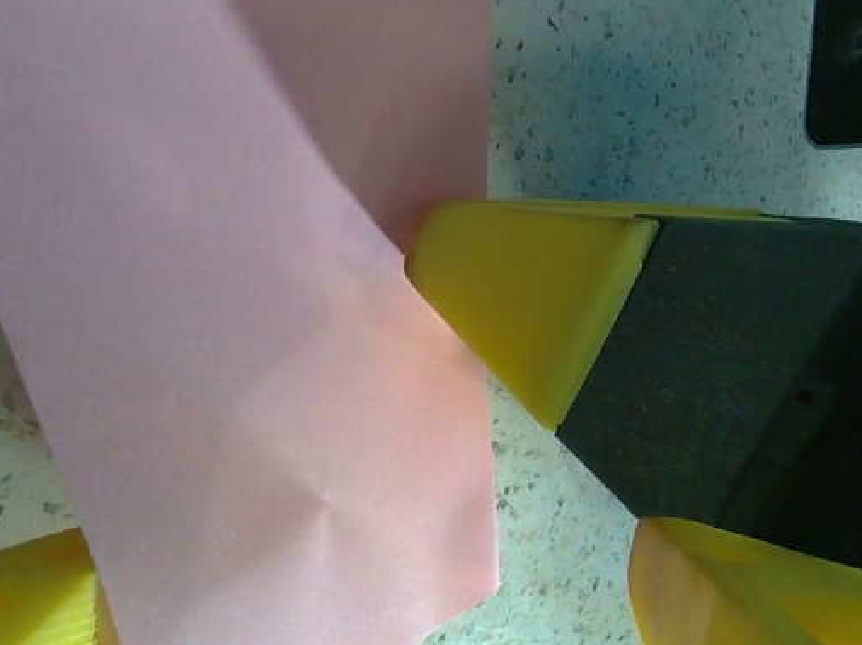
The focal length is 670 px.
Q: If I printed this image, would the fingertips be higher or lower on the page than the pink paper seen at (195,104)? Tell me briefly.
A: The fingertips are lower in the image.
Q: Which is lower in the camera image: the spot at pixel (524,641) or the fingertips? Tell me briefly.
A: In the camera image, the spot at pixel (524,641) appears lower than the fingertips.
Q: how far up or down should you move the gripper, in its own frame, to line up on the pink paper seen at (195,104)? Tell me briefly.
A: Roughly 5.4 cm up.
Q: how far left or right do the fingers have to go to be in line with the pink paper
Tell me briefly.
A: Approximately 3.2 cm to the left.
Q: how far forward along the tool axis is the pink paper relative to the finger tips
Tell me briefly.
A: 3.8 cm in the pointing direction.
